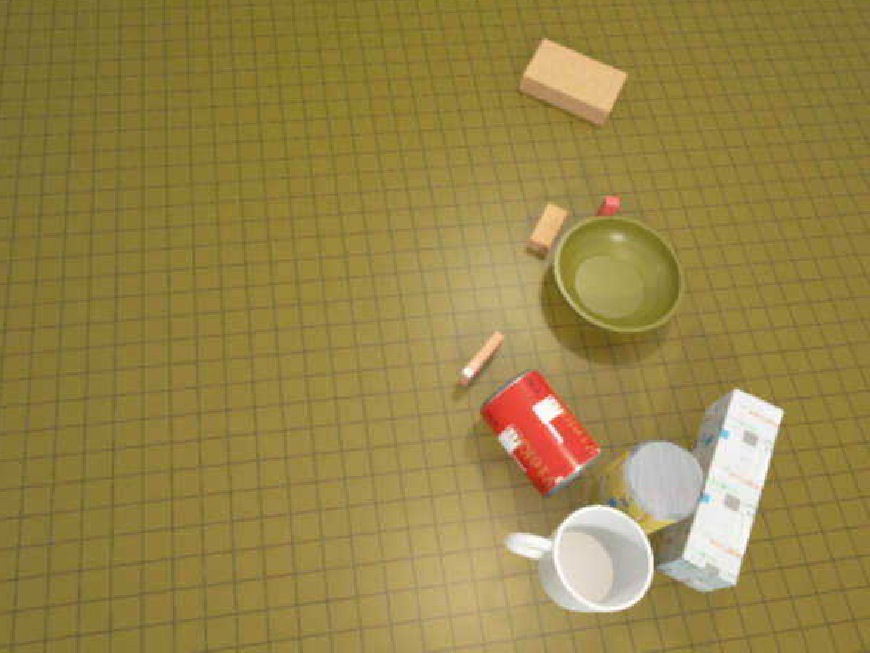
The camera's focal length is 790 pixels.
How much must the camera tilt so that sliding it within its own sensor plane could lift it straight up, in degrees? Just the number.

65

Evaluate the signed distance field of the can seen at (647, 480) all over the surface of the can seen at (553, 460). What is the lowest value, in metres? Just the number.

0.011

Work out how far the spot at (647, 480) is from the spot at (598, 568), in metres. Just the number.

0.125

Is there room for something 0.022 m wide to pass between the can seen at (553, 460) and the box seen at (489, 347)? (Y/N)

Y

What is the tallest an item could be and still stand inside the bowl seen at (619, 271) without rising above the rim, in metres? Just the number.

0.035

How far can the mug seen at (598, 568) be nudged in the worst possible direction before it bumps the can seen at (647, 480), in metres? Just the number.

0.006

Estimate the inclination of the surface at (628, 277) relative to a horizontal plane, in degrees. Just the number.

0

